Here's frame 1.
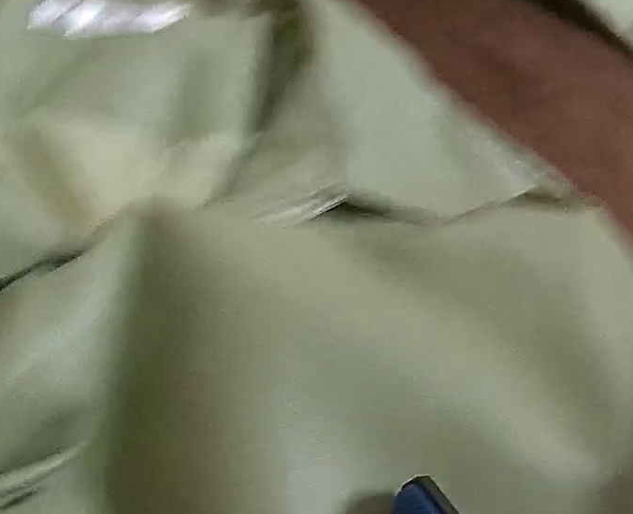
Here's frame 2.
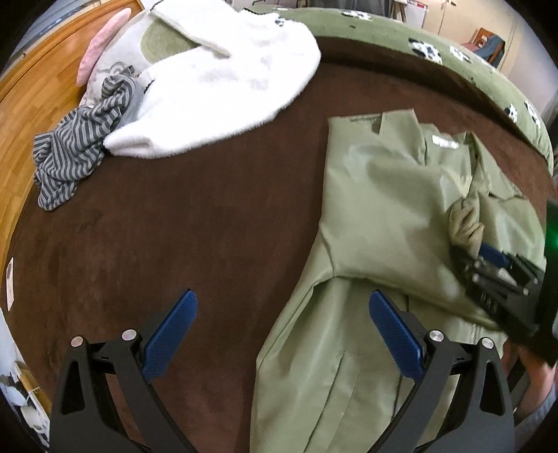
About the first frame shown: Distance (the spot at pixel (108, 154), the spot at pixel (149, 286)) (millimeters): 84
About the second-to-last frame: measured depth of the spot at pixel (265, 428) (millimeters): 115
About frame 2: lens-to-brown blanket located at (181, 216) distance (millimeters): 265
